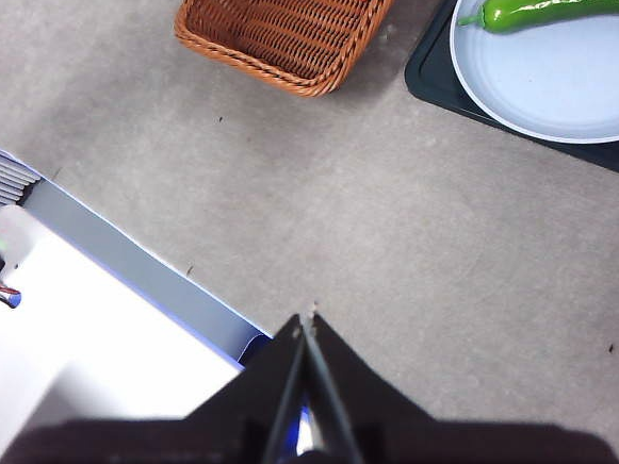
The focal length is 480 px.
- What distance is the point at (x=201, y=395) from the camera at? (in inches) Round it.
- I'd estimate 18 in.
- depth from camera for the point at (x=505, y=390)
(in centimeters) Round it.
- It's roughly 34 cm from the lens.
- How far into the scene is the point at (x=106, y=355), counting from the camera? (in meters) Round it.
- I'd estimate 0.50 m.
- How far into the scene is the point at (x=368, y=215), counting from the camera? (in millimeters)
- I'd estimate 412 mm.
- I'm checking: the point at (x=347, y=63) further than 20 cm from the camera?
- Yes
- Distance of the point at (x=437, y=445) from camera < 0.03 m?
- No
